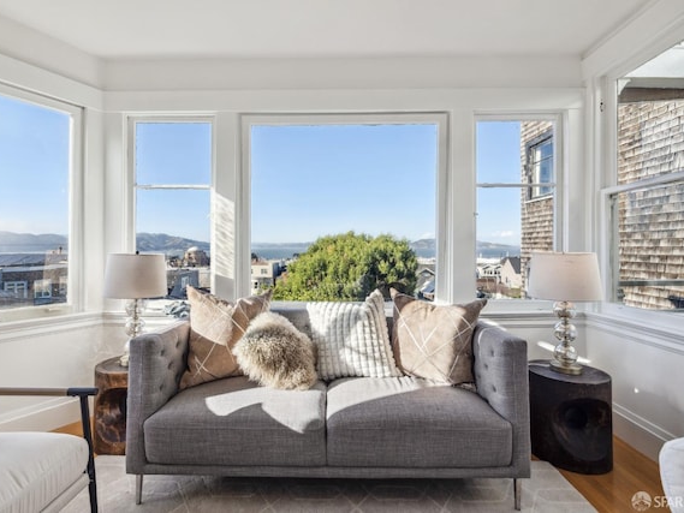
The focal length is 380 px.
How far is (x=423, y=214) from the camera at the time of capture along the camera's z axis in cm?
297

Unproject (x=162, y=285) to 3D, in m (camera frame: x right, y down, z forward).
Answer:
(-1.12, 0.18, 2.36)

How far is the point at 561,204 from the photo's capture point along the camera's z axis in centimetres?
297

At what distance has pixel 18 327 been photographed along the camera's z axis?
2374 mm

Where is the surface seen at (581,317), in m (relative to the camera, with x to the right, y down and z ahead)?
(1.73, 0.44, 2.85)

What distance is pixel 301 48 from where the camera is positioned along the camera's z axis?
8.93 feet

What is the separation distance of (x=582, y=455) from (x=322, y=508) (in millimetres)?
1433

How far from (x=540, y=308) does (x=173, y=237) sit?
2859mm

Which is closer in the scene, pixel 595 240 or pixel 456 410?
pixel 456 410

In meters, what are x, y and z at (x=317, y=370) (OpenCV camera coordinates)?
(-0.14, 0.66, 2.23)

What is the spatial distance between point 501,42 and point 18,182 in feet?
11.2

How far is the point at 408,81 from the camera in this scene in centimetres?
287

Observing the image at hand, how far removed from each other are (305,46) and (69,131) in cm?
183

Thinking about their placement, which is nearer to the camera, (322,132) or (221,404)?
(221,404)

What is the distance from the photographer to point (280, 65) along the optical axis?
2854 mm

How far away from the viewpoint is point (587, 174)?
9.49 ft

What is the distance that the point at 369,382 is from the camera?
6.91 ft

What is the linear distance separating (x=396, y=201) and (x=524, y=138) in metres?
1.09

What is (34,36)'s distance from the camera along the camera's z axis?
2.47 meters

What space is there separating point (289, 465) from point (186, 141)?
2400 mm

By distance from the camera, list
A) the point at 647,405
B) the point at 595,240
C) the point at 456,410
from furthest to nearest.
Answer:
the point at 595,240 > the point at 647,405 > the point at 456,410

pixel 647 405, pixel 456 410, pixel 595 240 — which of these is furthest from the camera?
pixel 595 240

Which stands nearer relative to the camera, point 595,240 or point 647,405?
point 647,405
